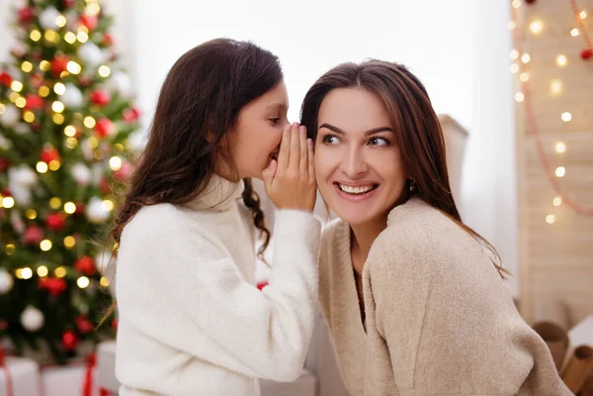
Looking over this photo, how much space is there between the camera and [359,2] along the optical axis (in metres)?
3.37

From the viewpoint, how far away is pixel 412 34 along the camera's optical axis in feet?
10.7

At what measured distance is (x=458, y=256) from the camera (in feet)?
3.59

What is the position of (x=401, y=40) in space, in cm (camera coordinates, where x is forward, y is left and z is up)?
(329, -56, 84)

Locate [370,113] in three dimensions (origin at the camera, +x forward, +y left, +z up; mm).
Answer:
(1234, -148, 170)

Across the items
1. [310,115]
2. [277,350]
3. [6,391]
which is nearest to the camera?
[277,350]

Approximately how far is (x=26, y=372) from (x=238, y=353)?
1959 millimetres

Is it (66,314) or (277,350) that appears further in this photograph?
(66,314)

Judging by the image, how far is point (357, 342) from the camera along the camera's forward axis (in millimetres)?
1396

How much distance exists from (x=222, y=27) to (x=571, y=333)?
2.53 m

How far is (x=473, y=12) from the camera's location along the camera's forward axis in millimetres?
3139

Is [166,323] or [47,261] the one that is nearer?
[166,323]

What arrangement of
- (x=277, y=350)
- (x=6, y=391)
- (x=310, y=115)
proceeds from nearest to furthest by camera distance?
1. (x=277, y=350)
2. (x=310, y=115)
3. (x=6, y=391)

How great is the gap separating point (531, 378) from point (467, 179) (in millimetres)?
2147

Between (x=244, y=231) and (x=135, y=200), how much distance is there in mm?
314

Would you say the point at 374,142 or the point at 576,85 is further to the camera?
the point at 576,85

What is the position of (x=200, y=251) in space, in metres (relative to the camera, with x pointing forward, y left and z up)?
(1.23, 0.19, -0.11)

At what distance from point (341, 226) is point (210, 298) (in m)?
0.46

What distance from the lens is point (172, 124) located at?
1.33 meters

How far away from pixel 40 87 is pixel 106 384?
141 centimetres

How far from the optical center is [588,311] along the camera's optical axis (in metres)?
2.85

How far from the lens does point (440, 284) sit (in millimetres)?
1061

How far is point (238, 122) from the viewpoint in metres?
1.36
